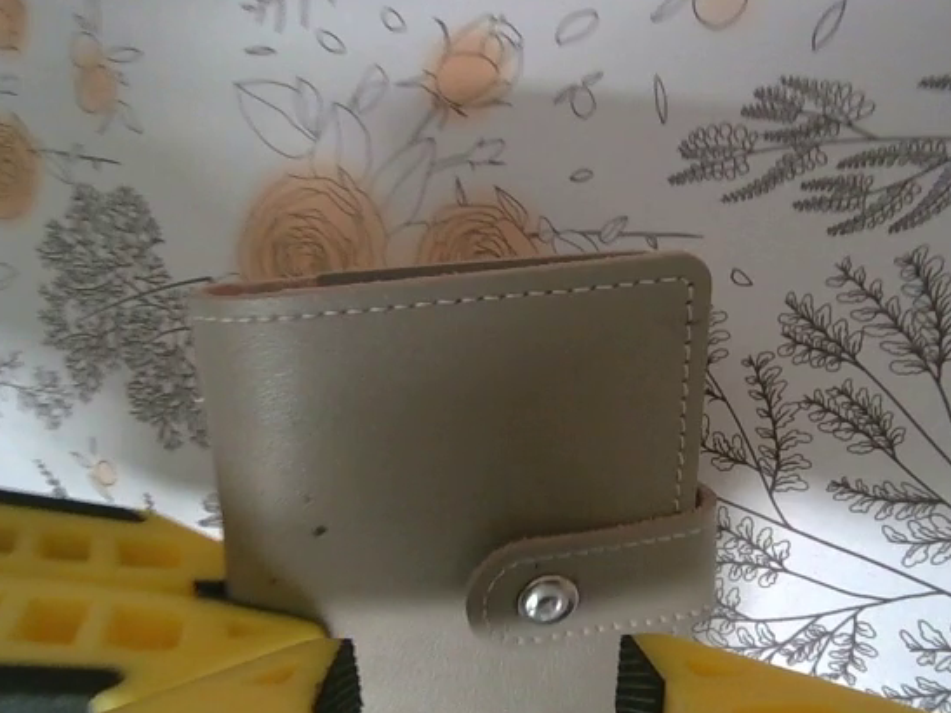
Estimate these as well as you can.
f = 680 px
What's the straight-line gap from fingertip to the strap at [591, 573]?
0.9 in
